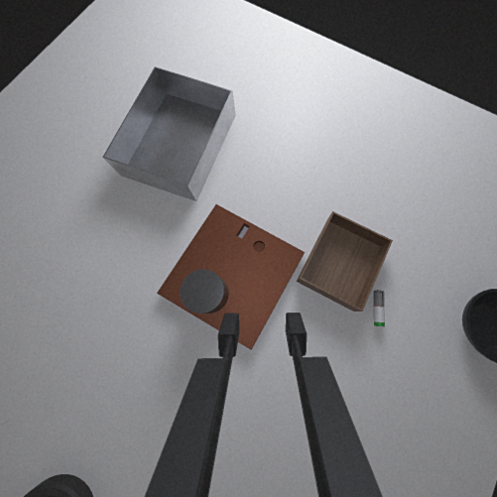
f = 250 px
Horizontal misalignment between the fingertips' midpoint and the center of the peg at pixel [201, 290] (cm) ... 8.1 cm
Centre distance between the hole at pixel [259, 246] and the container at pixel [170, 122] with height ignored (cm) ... 22.5 cm
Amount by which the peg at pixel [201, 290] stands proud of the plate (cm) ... 4.8 cm
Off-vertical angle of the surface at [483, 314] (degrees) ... 90 deg
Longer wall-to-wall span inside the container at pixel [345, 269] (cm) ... 10.6 cm
